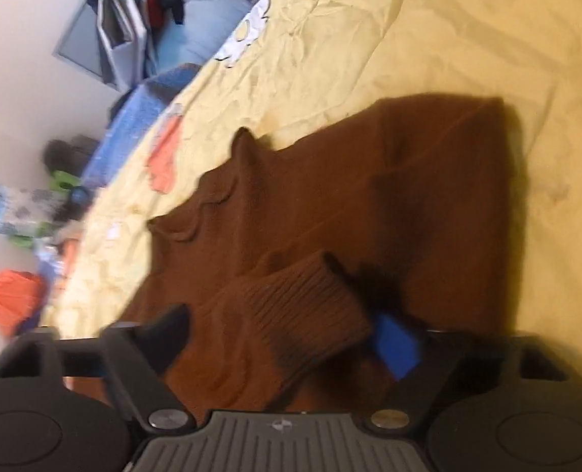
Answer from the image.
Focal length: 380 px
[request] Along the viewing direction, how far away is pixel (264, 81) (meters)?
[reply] About 0.348 m.
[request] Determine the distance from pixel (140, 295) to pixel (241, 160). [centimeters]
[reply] It's about 19.9 cm.
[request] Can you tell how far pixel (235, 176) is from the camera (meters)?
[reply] The depth is 0.300 m.
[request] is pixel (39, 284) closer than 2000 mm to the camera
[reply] yes
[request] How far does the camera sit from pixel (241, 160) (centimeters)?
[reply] The depth is 28.8 cm.
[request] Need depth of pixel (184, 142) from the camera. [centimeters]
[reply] Roughly 45.3 cm from the viewpoint.
